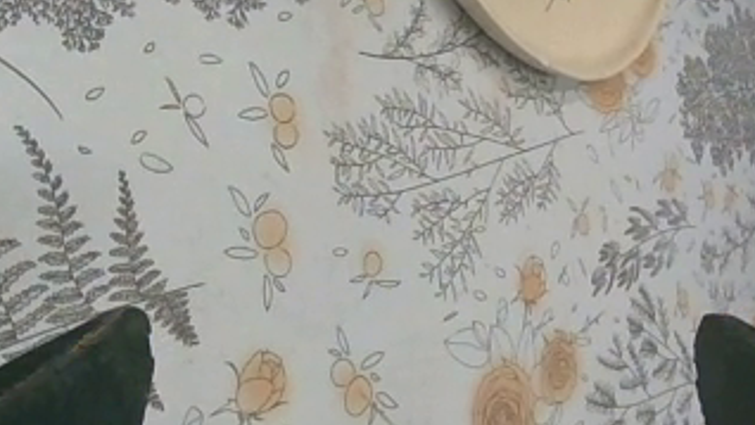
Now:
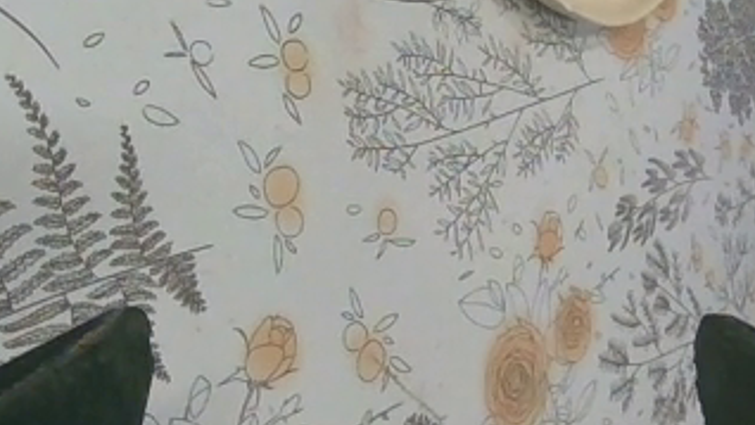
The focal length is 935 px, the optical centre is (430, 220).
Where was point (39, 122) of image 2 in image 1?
[43, 167]
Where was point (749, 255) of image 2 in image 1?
[736, 301]
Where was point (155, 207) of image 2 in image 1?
[151, 247]
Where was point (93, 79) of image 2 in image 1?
[94, 129]
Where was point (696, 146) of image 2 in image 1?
[679, 195]
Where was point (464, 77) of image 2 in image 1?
[445, 128]
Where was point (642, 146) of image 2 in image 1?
[624, 194]
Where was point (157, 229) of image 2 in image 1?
[153, 267]
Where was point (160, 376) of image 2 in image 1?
[154, 405]
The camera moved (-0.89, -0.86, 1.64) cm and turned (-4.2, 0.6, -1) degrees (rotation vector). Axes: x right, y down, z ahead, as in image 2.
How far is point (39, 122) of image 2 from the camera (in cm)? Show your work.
In image 1: (43, 167)
Lens distortion: small
Without the rotation = (43, 167) rotated by (4.2, -0.6, 1) degrees = (30, 91)
Shift in y = 91 - 122 = -31 px
Pixels from centre = 91 - 220 = -129 px
Depth = (focal length · move down - pixels from centre · move ahead) / shift = (935 · (-0.86) - (-129) · 1.64) / (-31) = (-804.1 - (-211.56)) / (-31) = -592.54 / (-31) = 19.1 cm
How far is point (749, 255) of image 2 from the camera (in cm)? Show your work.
In image 1: (736, 301)
Lens distortion: small
Without the rotation = (736, 301) rotated by (4.2, -0.6, 1) degrees = (723, 237)
Shift in x = 723 - 749 = -26 px
Pixels from centre = 723 - 430 = 293 px
Depth = (focal length · move right - pixels from centre · move ahead) / shift = (935 · (-0.89) - 293 · 1.64) / (-26) = (-832.15 - 480.52) / (-26) = -1312.67 / (-26) = 50.5 cm
